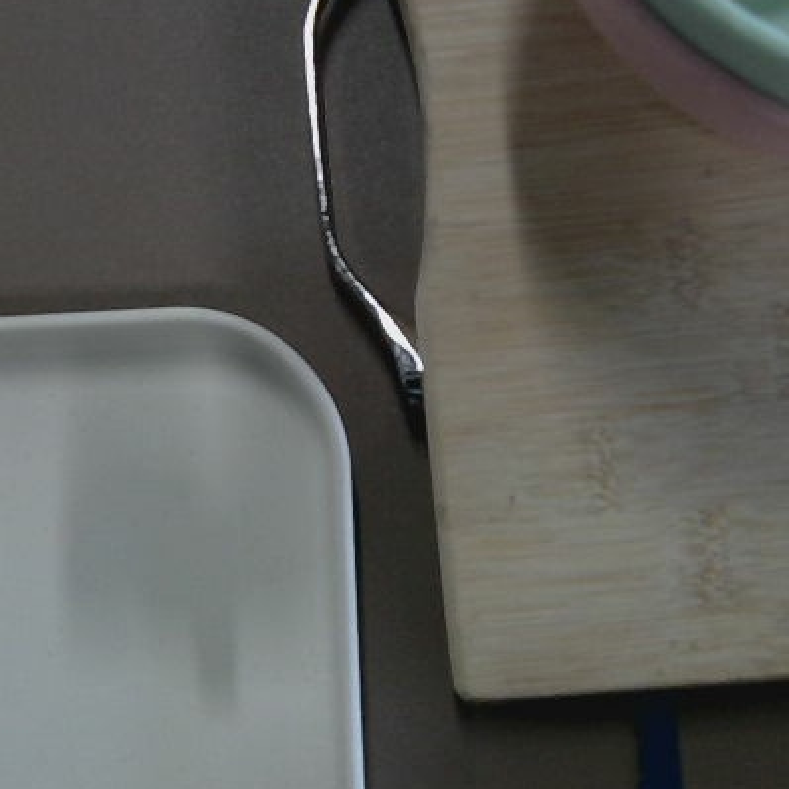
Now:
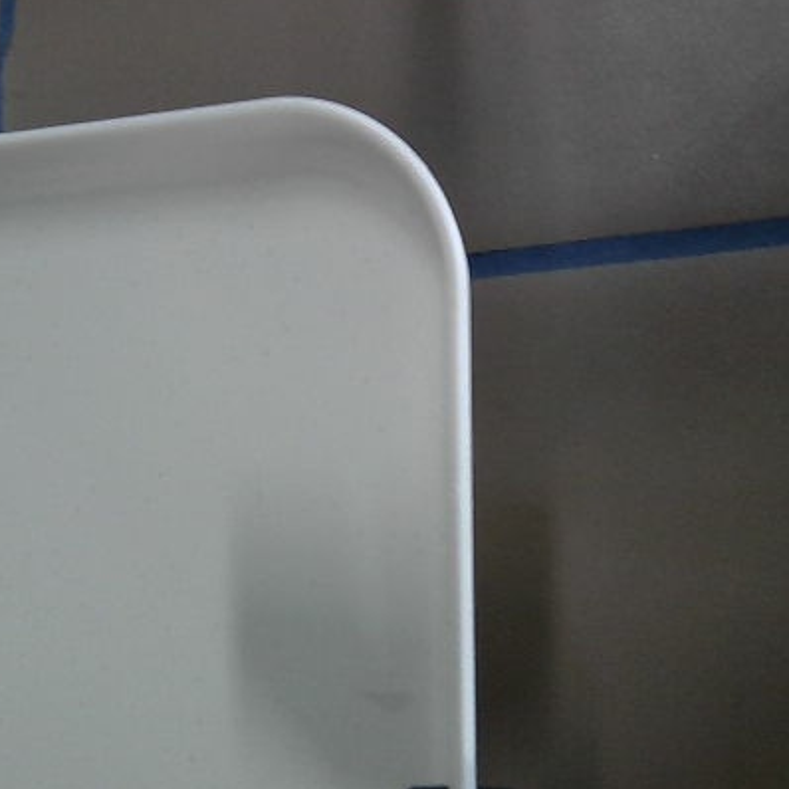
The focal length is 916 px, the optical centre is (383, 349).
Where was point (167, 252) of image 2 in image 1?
out of view
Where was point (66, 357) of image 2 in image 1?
out of view
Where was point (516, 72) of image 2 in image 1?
out of view
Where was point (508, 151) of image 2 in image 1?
out of view
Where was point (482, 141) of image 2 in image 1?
out of view
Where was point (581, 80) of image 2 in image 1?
out of view
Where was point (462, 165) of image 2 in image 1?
out of view
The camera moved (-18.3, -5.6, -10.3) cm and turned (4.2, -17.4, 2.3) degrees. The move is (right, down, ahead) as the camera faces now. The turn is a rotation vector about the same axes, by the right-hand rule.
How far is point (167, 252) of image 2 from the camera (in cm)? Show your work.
In image 1: out of view, so can't triangulate
Depth by eye ≈ 19.3 cm
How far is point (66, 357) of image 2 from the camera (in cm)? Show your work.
In image 1: out of view, so can't triangulate
Depth by eye ≈ 19.8 cm
